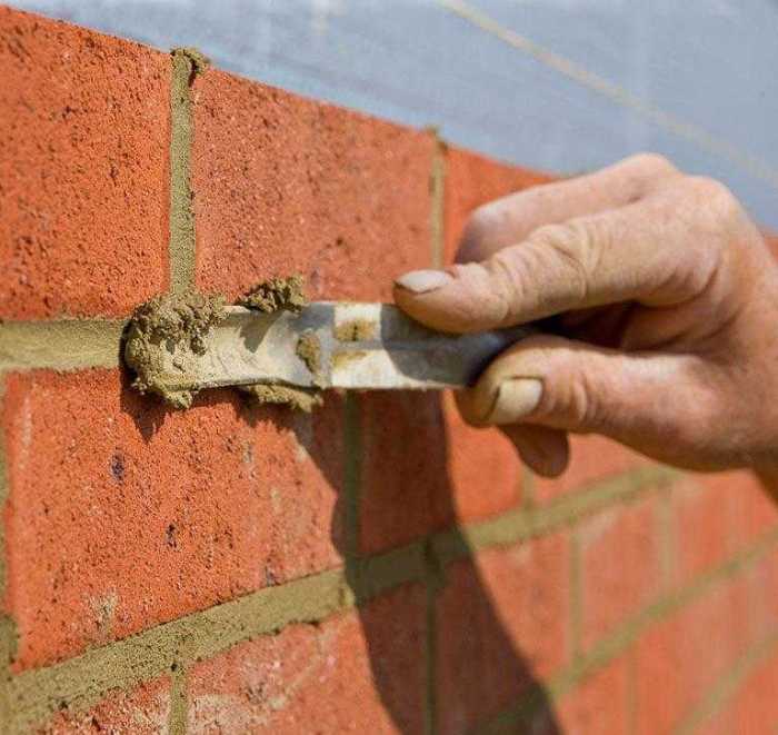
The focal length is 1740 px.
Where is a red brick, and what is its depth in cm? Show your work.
Location: (306, 191)
Opposite edges: (195, 147), (430, 242)
Span in pixels = √((430 − 195)² + (242 − 147)²) = 253 px
Physical span ≈ 7.7 cm
Distance = focal length × physical span ÷ span in pixels = 1740 × 7.7 ÷ 253 = 53.0 cm
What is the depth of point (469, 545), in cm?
64.5
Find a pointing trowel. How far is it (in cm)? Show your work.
Location: (315, 351)
Opposite edges: (128, 358), (531, 331)
Span in pixels = √((531 − 128)² + (358 − 331)²) = 404 px
Physical span ≈ 11.9 cm
Distance = focal length × physical span ÷ span in pixels = 1740 × 11.9 ÷ 404 = 51.3 cm
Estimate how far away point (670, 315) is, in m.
0.584
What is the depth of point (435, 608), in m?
0.617
